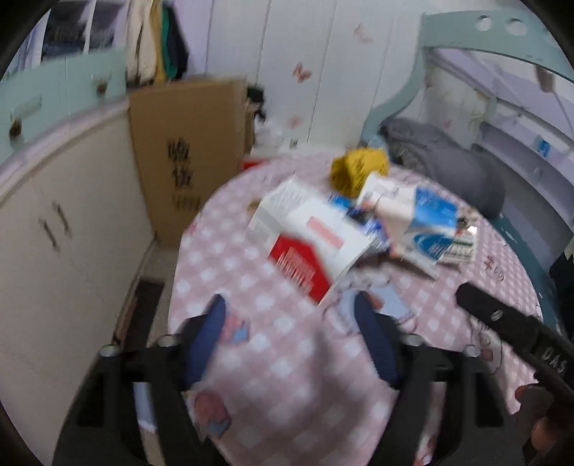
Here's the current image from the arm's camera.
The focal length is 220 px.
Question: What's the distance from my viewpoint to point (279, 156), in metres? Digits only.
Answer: 1.176

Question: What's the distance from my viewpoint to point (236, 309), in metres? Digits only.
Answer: 0.156

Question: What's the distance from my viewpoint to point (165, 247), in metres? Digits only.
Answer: 1.077

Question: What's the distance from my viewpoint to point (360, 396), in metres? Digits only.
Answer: 0.115

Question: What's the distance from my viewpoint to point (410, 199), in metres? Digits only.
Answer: 0.201

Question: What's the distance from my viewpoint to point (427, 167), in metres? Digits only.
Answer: 0.888

